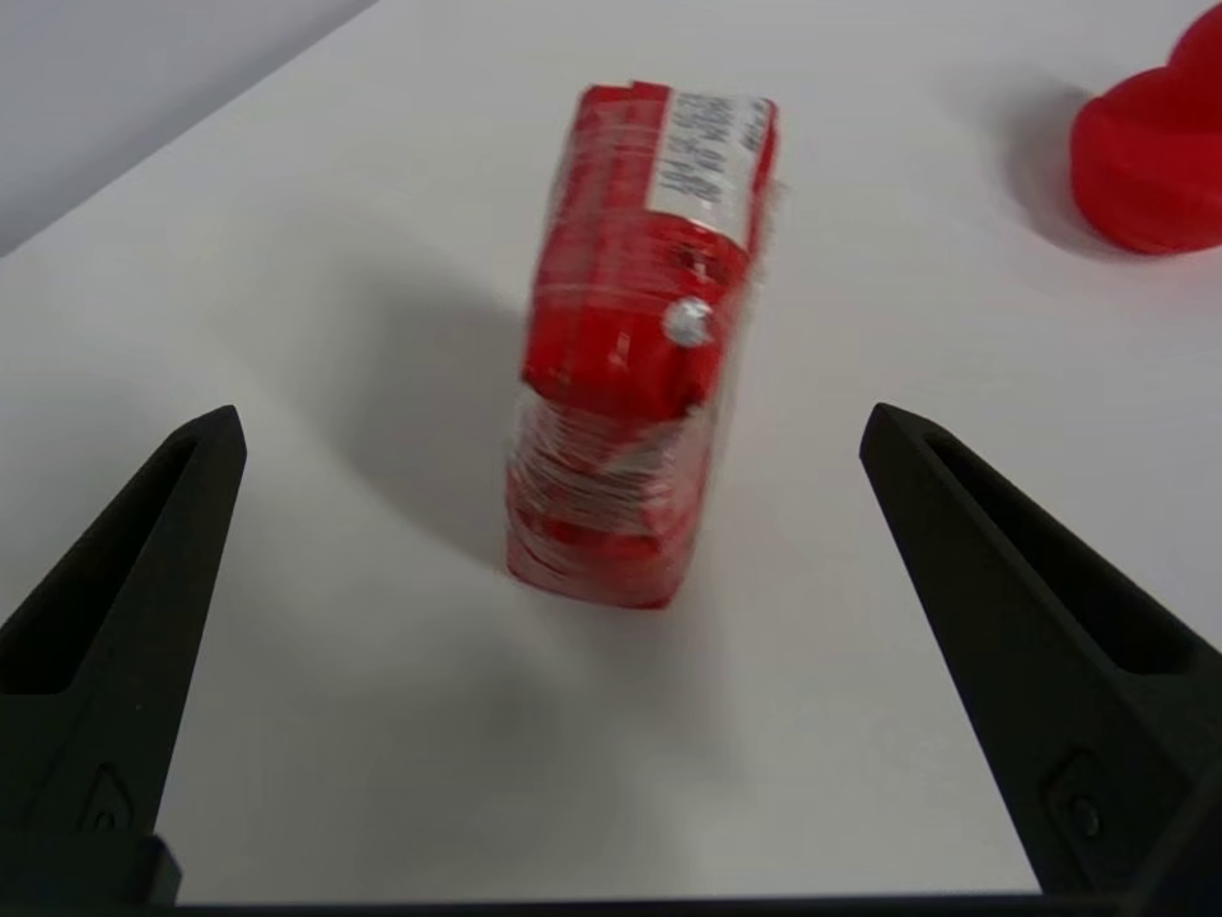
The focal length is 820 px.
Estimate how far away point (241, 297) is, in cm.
21.8
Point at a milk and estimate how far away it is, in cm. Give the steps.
Position in the image: (634, 368)
Edges: (528, 317), (728, 362)
Span in the image = √((728 - 528)² + (362 - 317)²) = 205 px
True span ≈ 2.6 cm
Distance from the camera = focal length × true span / span in the image = 820 × 2.6 / 205 = 10.4 cm
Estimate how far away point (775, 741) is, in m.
0.159
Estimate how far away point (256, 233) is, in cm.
22.7
